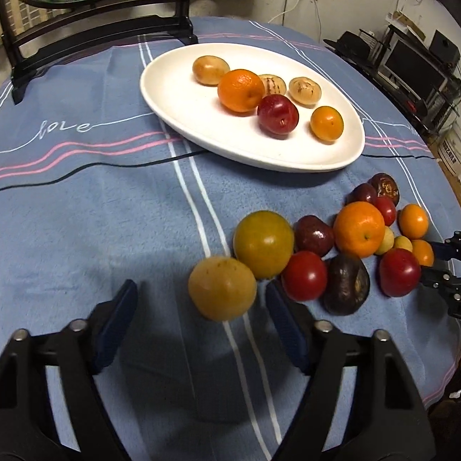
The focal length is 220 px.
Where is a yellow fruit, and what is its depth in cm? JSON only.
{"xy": [222, 289], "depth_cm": 10.3}
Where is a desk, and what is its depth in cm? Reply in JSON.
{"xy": [59, 220], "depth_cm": 14.2}
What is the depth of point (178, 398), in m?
0.10
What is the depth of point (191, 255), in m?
0.14
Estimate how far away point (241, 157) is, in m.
0.14
